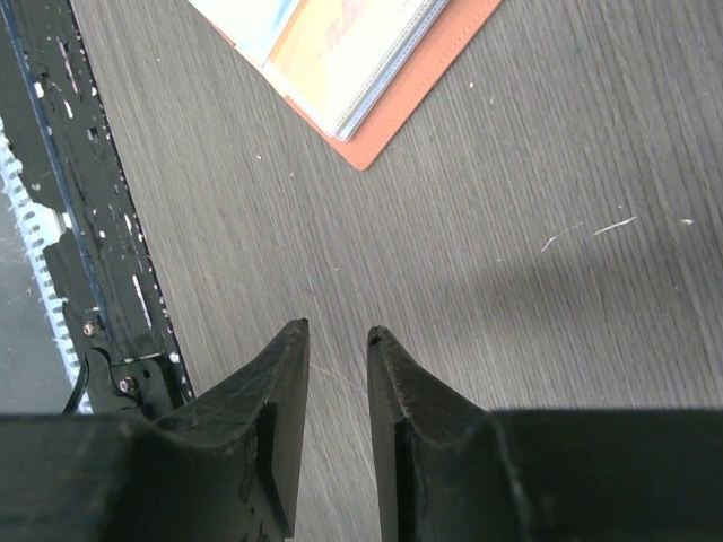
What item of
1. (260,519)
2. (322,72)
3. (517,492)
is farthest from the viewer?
(322,72)

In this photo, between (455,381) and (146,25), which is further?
(146,25)

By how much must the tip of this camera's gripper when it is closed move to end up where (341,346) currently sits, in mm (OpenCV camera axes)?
(-3, 21, 119)

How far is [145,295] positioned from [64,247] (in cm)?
8.0

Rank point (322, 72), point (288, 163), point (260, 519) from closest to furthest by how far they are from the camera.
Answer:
point (260, 519) < point (322, 72) < point (288, 163)

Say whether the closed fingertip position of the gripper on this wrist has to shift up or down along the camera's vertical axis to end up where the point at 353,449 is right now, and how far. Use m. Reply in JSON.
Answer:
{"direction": "down", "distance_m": 0.082}

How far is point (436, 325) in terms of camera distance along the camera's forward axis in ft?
0.796

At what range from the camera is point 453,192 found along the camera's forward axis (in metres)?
0.228

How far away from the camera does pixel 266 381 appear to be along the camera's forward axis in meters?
0.097

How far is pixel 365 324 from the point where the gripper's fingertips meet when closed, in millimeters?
111

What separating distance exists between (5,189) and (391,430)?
0.418 meters

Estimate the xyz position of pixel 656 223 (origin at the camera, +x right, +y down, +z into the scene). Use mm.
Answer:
(117, -19, 196)

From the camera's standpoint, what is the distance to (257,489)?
0.212ft

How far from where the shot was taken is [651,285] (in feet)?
0.658

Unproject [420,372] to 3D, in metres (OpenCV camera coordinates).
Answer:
(0.013, 0.022, 0.105)

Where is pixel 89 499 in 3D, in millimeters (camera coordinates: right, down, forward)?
(-17, 15, 30)

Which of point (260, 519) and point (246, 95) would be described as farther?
point (246, 95)

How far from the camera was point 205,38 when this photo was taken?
27.3 centimetres

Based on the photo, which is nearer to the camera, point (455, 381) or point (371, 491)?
point (455, 381)

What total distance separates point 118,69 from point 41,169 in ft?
0.342

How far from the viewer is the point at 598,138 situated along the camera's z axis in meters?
0.200

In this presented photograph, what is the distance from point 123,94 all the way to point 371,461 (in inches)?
10.71

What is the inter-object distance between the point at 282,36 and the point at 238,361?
187 mm

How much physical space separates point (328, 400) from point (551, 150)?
17.4 centimetres

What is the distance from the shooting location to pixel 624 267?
0.204m

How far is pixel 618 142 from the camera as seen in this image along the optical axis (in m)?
0.197

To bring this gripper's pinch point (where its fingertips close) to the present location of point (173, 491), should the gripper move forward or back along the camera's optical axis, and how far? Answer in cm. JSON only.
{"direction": "back", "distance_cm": 10.7}
